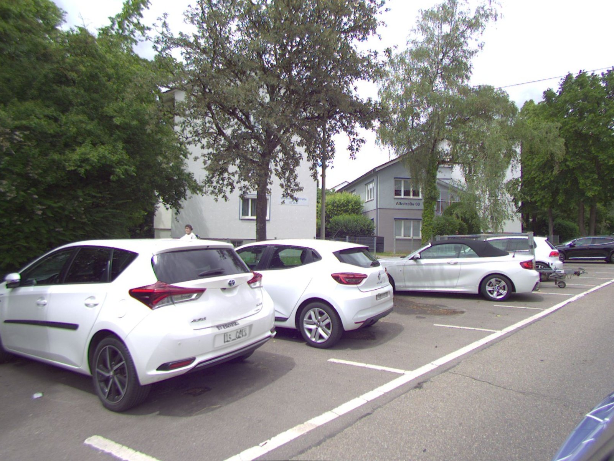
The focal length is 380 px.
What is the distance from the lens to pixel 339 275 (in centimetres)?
501

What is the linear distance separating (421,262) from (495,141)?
54.8 ft

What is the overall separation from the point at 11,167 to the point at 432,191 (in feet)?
73.7

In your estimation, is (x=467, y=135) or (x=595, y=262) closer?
(x=595, y=262)

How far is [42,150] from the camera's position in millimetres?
10286

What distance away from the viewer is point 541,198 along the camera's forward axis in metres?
33.4

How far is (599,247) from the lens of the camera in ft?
67.4

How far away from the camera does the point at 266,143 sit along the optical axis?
852 cm

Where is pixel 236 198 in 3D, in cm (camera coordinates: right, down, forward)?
(-433, -192, 2310)

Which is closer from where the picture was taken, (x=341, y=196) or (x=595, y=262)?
(x=595, y=262)

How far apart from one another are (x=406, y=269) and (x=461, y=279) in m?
1.26

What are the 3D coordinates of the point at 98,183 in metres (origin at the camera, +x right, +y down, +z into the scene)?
(-6.59, -1.43, 11.78)

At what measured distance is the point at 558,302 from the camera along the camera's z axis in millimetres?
8347

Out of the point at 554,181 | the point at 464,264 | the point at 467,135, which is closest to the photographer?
the point at 464,264

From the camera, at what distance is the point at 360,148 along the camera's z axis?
968 cm

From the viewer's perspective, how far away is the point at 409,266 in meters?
9.73

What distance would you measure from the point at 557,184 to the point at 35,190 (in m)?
36.5

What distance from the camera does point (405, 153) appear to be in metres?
24.8

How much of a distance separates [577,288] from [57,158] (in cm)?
1444

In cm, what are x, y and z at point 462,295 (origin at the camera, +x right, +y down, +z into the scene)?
(384, 153, 955)

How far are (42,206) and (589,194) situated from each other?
36.9 meters

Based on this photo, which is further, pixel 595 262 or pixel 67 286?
pixel 595 262

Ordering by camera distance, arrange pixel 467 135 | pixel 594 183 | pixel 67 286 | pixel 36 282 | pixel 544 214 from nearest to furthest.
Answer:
pixel 67 286
pixel 36 282
pixel 467 135
pixel 594 183
pixel 544 214
